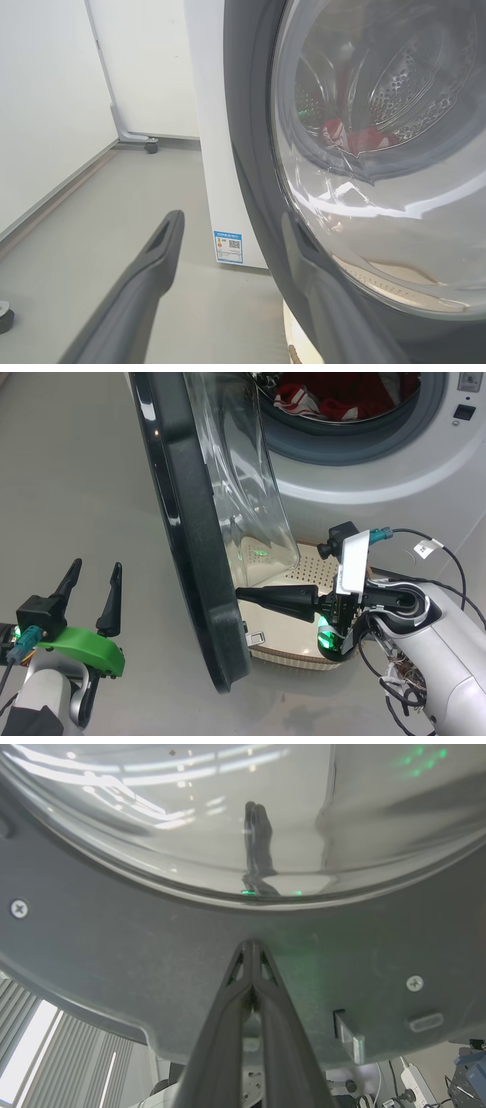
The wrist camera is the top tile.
The true width of the blue label located at (228, 247) is 6.4cm.
